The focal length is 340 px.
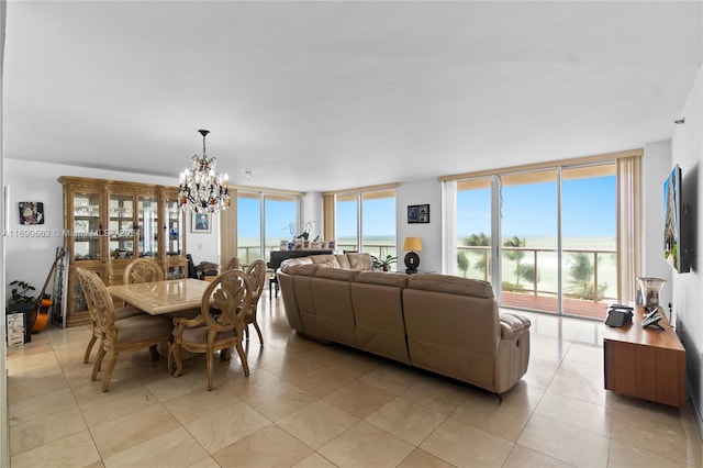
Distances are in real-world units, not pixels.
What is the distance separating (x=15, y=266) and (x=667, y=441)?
7087 millimetres

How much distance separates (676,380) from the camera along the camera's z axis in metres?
2.39

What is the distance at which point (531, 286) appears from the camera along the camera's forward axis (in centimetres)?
613

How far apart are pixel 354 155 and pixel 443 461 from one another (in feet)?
12.2

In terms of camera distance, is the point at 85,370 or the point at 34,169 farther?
the point at 34,169

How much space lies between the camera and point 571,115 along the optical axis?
3166mm

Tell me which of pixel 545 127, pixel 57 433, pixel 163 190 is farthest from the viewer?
pixel 163 190

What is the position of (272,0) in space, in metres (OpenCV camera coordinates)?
(-0.36, -1.07, 1.58)

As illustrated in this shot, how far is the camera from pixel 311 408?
2.54m

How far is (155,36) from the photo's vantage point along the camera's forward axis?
1.86m

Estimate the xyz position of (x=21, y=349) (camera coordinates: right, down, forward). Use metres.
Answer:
(-3.71, 1.30, 3.86)

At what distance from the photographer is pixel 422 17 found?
170cm

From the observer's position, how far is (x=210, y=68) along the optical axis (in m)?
2.22

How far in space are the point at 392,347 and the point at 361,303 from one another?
0.50m

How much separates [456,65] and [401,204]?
16.9ft

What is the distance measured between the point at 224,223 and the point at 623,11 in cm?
681

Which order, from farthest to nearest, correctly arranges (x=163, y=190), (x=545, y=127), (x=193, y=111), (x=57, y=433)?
(x=163, y=190) → (x=545, y=127) → (x=193, y=111) → (x=57, y=433)

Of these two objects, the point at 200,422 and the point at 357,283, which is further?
the point at 357,283

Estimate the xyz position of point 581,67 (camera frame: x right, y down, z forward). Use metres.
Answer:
(1.50, -1.08, 2.23)

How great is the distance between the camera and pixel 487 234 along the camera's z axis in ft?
20.1

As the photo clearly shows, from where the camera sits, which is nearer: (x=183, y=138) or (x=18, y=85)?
(x=18, y=85)

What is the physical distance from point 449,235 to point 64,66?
5921 millimetres

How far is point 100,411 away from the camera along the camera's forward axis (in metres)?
2.49
